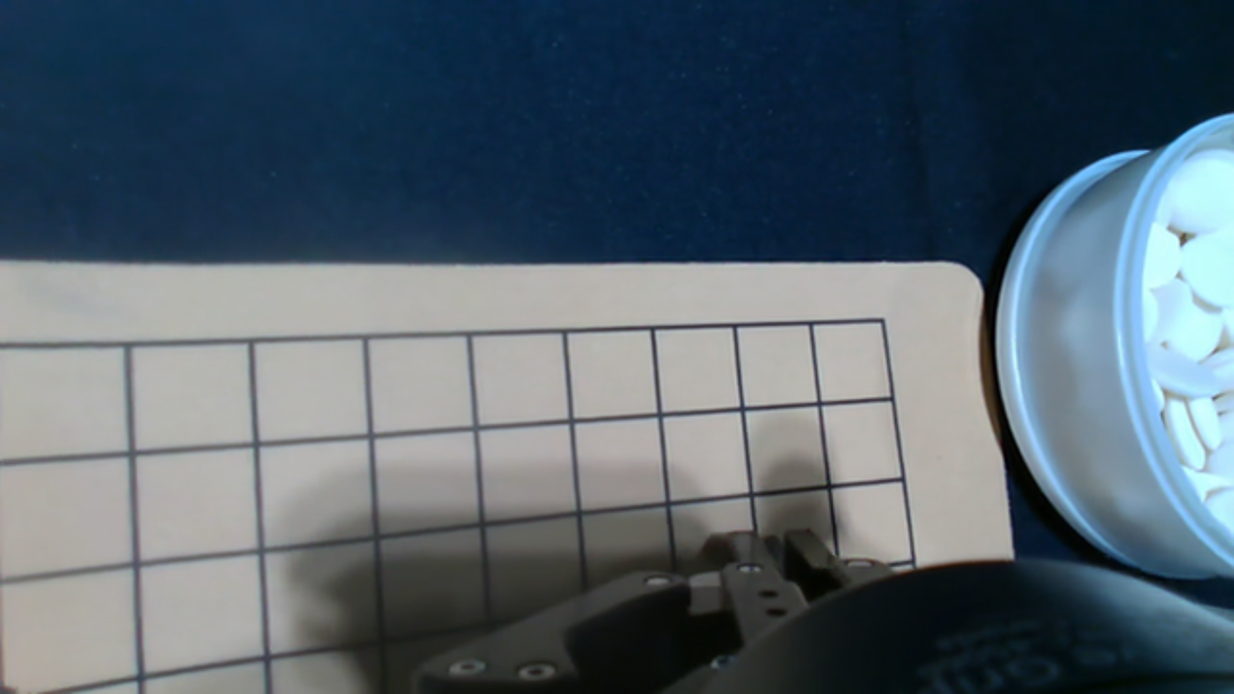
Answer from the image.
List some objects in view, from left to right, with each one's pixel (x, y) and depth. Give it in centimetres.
1. beige grid board: [263, 513]; 18.9 cm
2. white plastic bowl: [1078, 396]; 22.6 cm
3. white go stone: [1150, 307]; 22.9 cm
4. white go stone: [1163, 257]; 23.5 cm
5. white go stone: [1177, 374]; 22.7 cm
6. white go stone: [1188, 446]; 22.6 cm
7. white go stone: [1194, 330]; 23.6 cm
8. white go stone: [1202, 411]; 23.0 cm

